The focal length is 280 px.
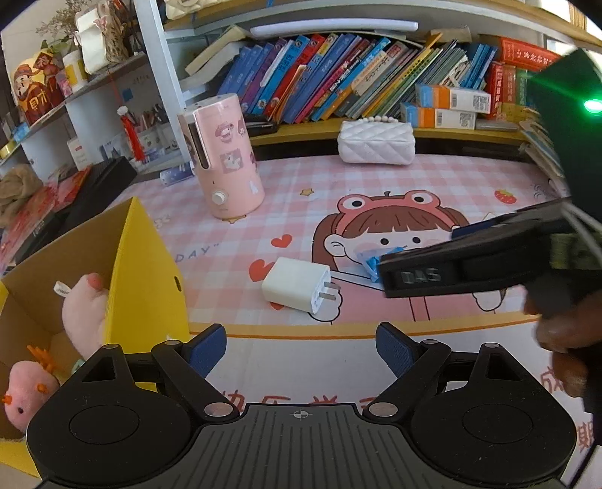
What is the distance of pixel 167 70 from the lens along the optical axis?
15.24 inches

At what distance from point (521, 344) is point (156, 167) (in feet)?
2.515

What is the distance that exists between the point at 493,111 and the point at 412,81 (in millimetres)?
185

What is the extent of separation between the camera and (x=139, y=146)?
1.660 ft

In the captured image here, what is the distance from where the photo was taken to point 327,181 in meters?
0.407

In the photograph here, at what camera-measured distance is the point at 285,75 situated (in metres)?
0.458

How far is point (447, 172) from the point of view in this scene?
38.5 cm

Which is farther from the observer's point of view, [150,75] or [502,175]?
[150,75]

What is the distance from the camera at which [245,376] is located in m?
0.208

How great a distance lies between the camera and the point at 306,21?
353 mm

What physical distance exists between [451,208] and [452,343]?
19.3 centimetres

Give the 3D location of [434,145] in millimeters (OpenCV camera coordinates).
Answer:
(244, -211, 448)

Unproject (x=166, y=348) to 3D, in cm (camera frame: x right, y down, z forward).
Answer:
(-4.9, 3.2, 8.9)

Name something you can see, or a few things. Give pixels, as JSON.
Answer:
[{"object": "packet", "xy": [376, 259]}]

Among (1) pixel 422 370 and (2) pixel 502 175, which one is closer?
(1) pixel 422 370

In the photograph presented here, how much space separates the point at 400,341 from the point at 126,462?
0.102 m

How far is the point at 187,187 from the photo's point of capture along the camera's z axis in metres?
0.478

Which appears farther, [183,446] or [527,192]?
[527,192]
